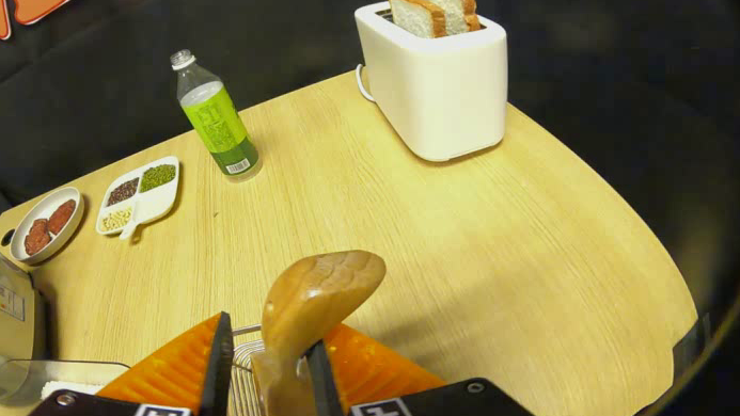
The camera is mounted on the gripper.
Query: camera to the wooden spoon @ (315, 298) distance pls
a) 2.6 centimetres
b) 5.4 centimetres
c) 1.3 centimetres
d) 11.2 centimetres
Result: d
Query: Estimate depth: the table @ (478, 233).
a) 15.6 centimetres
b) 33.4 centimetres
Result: b
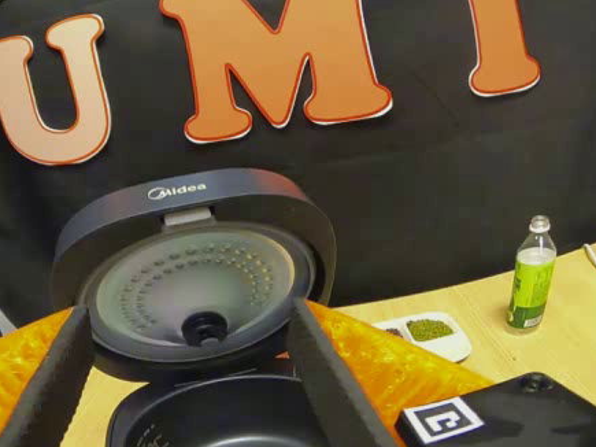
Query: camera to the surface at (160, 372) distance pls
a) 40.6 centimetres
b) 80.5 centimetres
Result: a
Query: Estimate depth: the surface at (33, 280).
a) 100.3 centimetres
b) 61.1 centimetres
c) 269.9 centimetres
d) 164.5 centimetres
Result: a
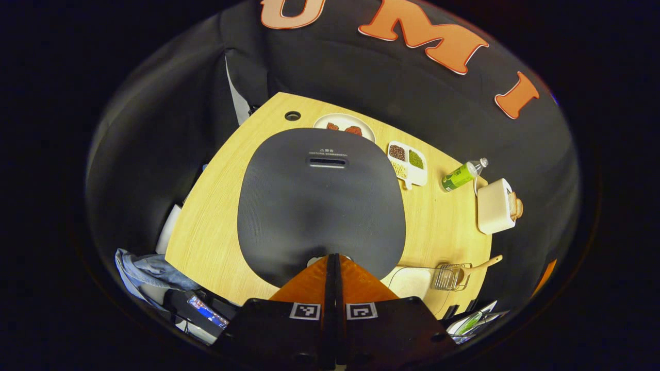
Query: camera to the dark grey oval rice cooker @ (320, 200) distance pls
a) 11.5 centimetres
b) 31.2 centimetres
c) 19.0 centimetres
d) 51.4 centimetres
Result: c
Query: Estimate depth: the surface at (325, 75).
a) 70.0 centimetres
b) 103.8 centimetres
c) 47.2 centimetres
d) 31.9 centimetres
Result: c
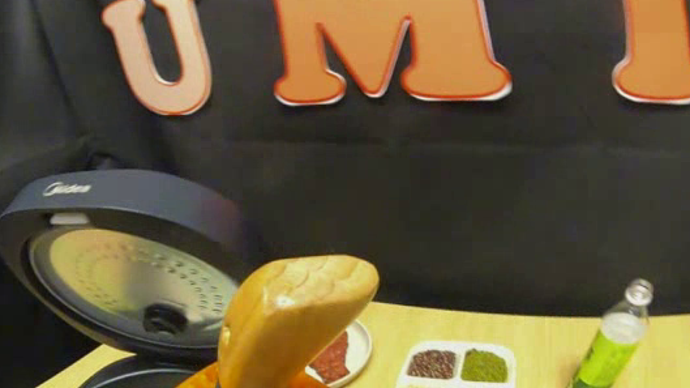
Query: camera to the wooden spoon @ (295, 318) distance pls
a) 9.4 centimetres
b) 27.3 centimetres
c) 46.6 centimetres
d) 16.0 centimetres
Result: a
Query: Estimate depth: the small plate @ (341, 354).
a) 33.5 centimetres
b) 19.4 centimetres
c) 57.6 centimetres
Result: c
